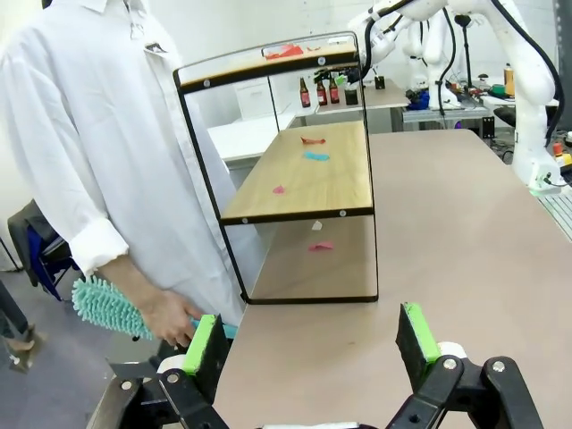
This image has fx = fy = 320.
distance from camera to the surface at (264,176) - 51.7 centimetres
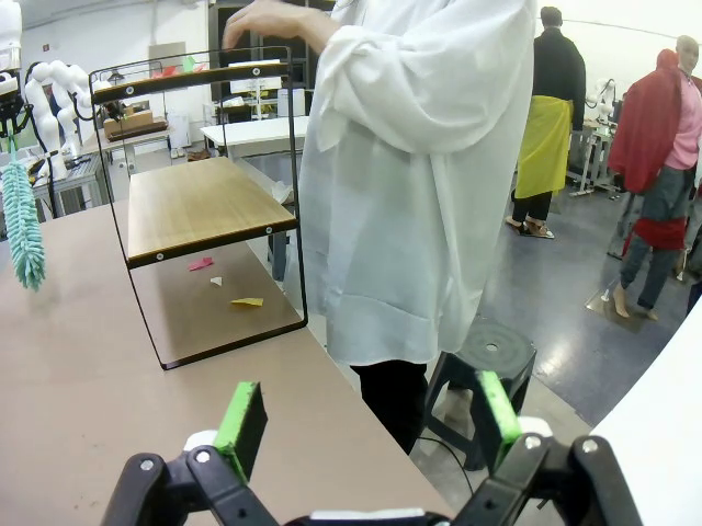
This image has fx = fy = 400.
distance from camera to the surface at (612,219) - 314.2 centimetres
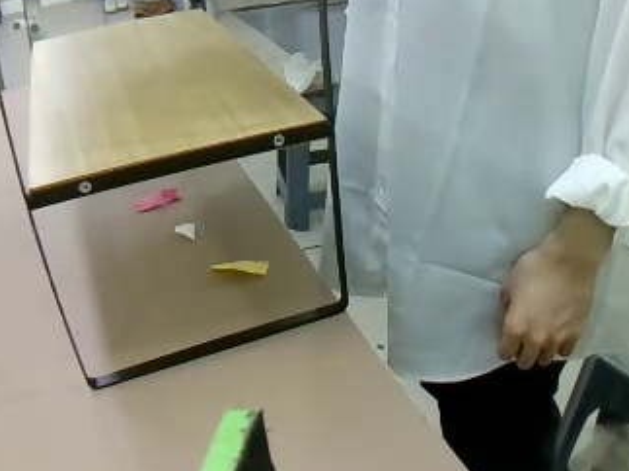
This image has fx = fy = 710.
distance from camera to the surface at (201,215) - 70.4 centimetres
